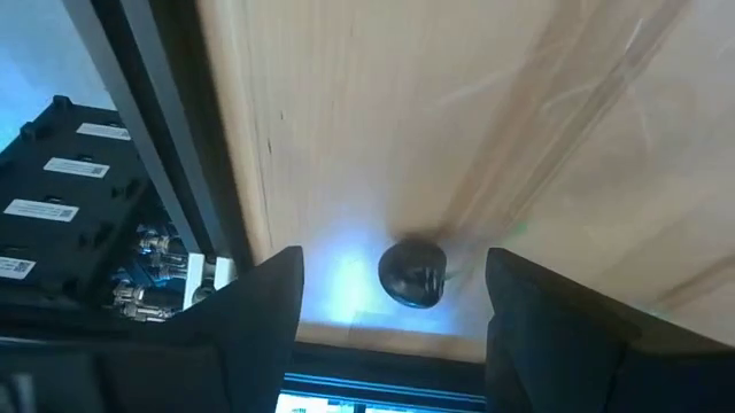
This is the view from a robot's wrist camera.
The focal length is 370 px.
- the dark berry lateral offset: 0.4 centimeters to the right
